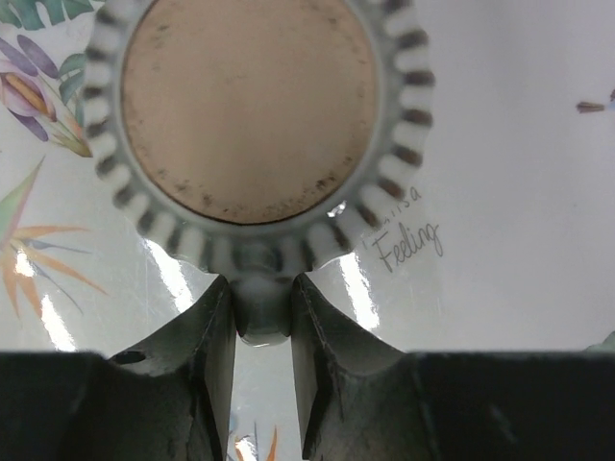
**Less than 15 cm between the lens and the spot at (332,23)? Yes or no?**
yes

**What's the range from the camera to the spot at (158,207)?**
about 10.2 cm

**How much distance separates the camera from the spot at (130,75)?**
about 9.6 cm

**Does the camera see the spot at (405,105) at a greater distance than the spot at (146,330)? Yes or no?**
no

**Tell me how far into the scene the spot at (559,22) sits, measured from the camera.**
about 17.1 cm

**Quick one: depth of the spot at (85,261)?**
about 17.8 cm

